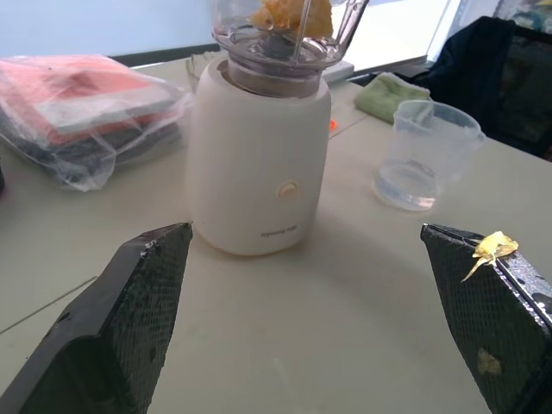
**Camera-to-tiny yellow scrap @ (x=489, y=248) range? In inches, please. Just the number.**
2.8

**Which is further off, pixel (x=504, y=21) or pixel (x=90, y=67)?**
pixel (x=504, y=21)

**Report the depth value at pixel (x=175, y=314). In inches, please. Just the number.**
3.4

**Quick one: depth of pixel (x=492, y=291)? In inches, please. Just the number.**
2.7

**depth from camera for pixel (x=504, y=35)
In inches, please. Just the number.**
43.5

